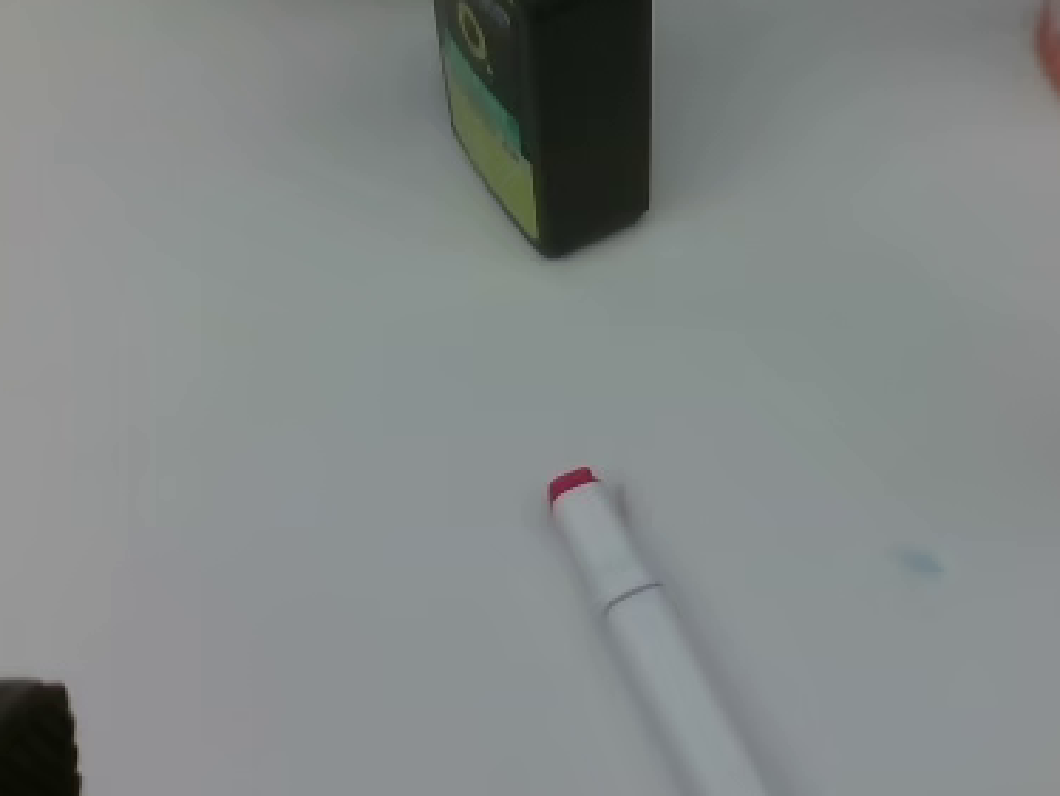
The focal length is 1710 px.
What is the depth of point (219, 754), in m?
0.40
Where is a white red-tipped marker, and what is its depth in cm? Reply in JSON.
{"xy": [692, 729], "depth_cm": 39.6}
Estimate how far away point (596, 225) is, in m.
0.47
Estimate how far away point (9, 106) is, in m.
0.52
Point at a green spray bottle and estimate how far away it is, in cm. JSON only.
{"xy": [542, 77], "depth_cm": 41.3}
